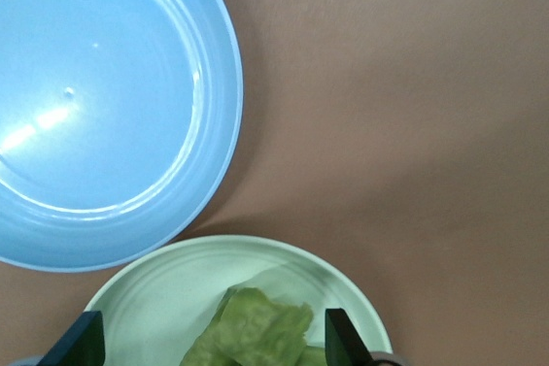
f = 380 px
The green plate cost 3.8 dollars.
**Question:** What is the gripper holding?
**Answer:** Nothing, its jaws are open

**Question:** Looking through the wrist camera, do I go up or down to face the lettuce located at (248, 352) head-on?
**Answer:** down

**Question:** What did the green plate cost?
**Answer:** The green plate cost 3.8 dollars.

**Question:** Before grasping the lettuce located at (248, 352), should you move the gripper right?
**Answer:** Yes.

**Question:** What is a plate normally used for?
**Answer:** Serving food

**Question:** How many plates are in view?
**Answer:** There are two plates in view.

